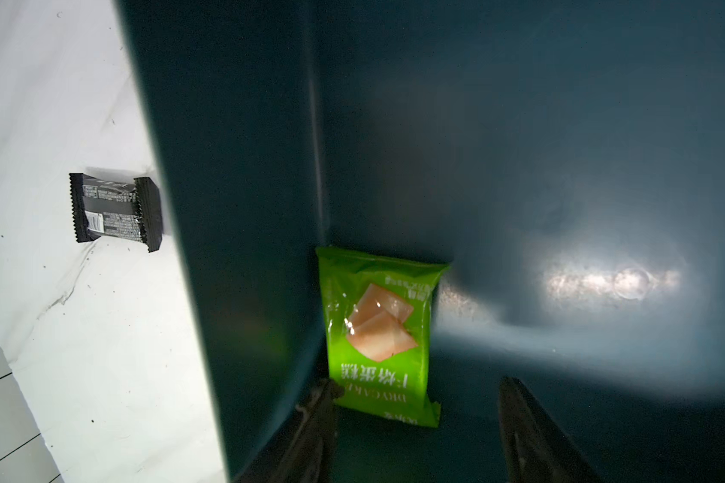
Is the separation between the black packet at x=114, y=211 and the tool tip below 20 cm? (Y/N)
N
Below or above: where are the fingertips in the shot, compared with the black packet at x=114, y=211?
below
